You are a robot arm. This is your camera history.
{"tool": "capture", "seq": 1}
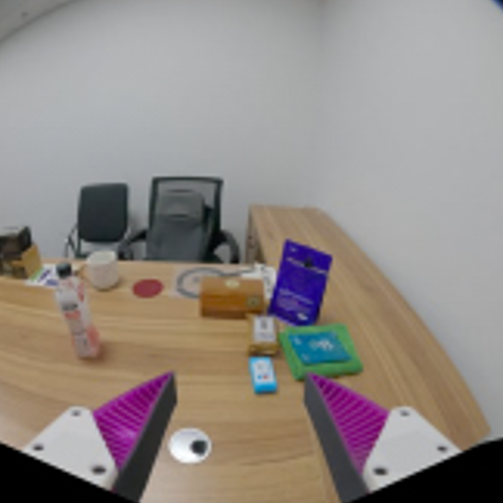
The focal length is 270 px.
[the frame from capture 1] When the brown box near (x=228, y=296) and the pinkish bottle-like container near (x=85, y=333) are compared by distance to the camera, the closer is the pinkish bottle-like container.
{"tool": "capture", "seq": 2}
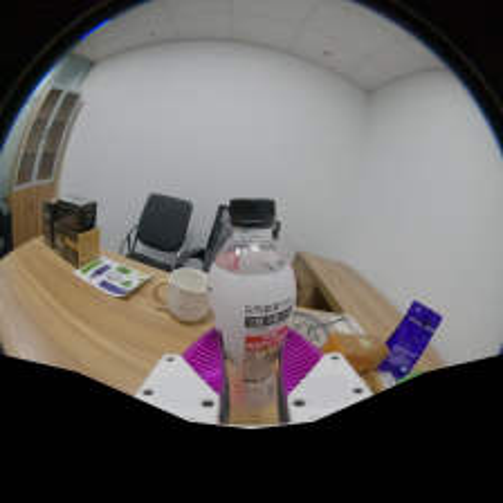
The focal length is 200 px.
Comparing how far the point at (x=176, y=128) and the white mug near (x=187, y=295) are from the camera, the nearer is the white mug near (x=187, y=295).
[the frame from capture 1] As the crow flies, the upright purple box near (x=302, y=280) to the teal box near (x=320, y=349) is 0.165 m.
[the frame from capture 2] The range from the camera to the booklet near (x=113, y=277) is 0.399 m.
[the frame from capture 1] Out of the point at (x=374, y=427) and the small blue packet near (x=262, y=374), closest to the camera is the point at (x=374, y=427).
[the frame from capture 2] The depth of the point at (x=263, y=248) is 0.101 m.
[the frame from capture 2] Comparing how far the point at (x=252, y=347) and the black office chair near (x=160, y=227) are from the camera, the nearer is the point at (x=252, y=347).
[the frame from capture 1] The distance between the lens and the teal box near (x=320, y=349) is 0.524 m.
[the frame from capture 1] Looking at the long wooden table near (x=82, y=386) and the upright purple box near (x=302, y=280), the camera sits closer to the long wooden table.
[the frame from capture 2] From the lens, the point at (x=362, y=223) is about 1.336 m away.
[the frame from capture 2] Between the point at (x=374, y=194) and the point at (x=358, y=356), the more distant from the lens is the point at (x=374, y=194).
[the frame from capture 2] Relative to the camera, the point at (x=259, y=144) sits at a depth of 1.431 m.
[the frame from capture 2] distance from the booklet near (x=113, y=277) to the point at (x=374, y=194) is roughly 1.609 m
